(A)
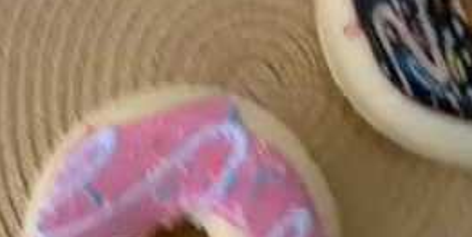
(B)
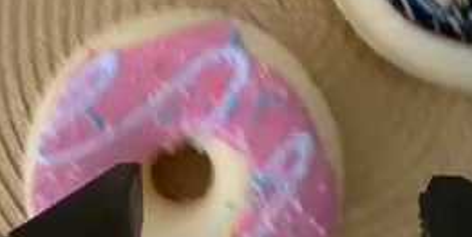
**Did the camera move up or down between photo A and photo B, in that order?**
Down.

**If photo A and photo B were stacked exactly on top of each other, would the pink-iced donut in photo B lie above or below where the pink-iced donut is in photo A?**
Above.

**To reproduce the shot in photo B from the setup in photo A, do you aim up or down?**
Down.

